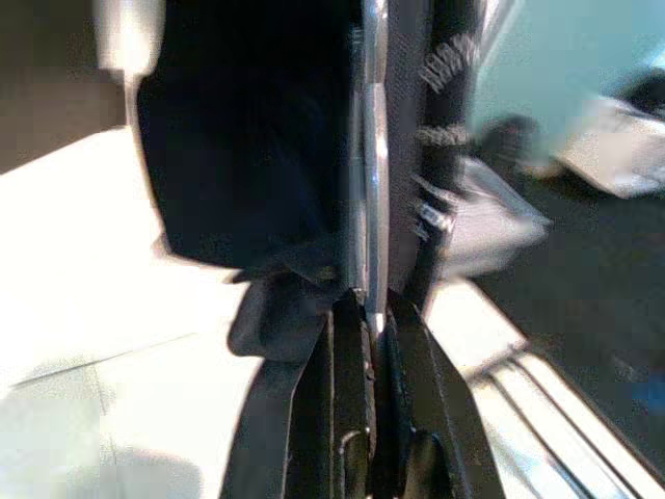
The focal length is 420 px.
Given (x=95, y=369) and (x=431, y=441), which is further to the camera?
(x=95, y=369)

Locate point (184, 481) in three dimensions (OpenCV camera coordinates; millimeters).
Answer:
(-271, 437, 778)

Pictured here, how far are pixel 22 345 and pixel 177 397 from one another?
0.33m

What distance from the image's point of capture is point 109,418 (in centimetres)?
82.5

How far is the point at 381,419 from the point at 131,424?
91.3cm

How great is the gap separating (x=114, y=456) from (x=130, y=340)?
0.24 m

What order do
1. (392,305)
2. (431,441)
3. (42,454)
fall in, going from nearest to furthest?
(431,441), (392,305), (42,454)

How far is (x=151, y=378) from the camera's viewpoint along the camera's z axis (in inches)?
35.19

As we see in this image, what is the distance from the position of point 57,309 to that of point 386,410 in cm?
106.2

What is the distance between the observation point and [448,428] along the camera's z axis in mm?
65

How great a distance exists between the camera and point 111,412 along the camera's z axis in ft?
2.74

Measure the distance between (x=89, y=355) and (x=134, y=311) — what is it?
0.13 meters

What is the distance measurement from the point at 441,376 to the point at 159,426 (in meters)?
0.91

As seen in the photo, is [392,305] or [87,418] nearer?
[392,305]

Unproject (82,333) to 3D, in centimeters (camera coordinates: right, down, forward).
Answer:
(-54.6, 19.2, 92.4)

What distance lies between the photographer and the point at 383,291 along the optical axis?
8.9 cm

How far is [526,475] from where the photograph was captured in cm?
95.7

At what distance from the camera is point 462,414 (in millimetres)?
68

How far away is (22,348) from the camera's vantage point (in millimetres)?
863

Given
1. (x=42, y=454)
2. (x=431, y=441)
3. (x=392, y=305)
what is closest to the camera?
(x=431, y=441)

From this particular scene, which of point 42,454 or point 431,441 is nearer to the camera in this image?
point 431,441

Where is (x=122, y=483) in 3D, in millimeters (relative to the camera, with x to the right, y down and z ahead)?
(-375, 427, 755)

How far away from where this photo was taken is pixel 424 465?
0.209 ft
